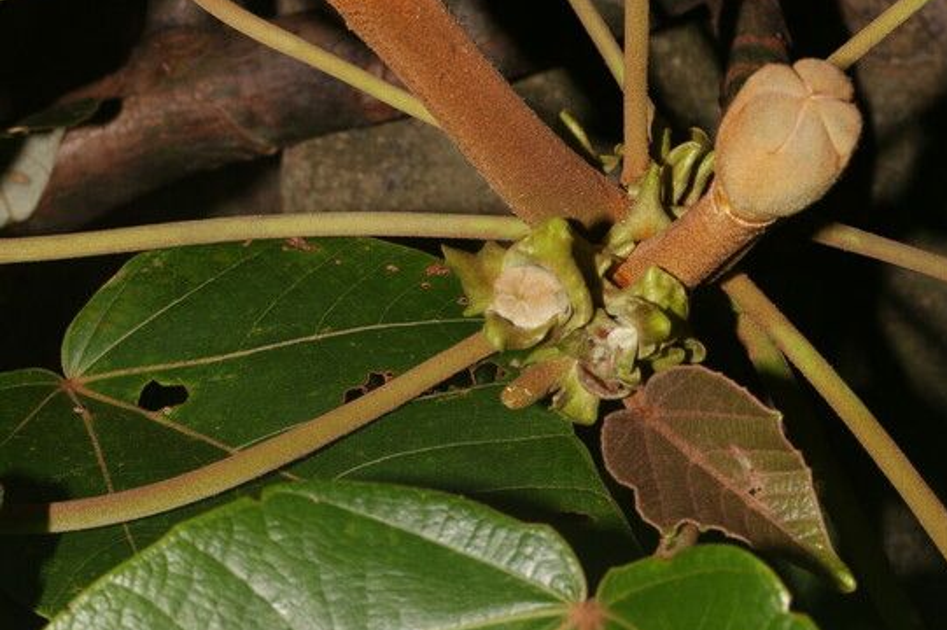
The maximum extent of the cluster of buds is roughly 5 cm.
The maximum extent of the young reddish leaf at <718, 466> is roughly 5 cm.
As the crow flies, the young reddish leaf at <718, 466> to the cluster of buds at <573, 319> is 4 cm.
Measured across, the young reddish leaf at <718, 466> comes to 3 cm.
